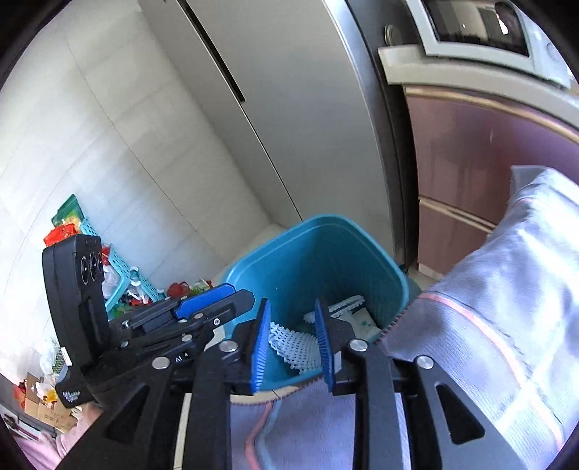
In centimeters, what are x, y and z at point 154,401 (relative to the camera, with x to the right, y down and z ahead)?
(-4.2, 4.6, 4.7)

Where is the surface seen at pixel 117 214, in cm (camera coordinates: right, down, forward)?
(-91.6, -19.0, 90.1)

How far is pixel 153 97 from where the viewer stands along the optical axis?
0.764 meters

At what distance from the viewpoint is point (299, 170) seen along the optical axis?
2.510ft

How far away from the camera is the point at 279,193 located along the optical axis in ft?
3.464

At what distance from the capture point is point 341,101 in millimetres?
407

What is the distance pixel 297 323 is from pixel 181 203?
1.028m

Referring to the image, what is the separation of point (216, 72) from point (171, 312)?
2.795 feet

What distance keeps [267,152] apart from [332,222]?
655 millimetres

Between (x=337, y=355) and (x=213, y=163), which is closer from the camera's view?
(x=337, y=355)

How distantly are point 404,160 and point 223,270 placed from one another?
1.286m

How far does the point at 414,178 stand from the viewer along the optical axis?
1.840ft

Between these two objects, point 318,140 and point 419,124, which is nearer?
point 419,124

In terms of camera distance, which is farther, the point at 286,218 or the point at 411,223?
the point at 286,218

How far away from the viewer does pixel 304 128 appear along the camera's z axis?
1.849ft

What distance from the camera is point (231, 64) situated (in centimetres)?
52.0

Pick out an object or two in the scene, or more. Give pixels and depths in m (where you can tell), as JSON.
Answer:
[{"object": "grey striped tablecloth", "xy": [489, 307]}, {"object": "turquoise basket", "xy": [119, 268], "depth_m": 0.856}]

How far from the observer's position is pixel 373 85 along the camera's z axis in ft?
1.161
